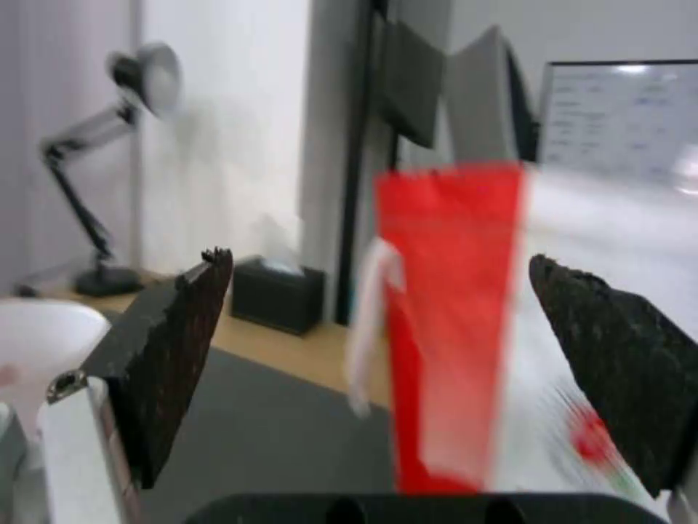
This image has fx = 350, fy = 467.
Input: Tell me how far into the scene the takeout bag at (466, 319) sits, measured from the camera. Give it in cm.
Output: 19.4 cm
Input: Is the point at (120, 247) less than 200 cm from the camera? Answer yes or no.
Output: yes
Input: Let me know the depth of the point at (312, 298). Give it in cm.
Output: 82.0 cm
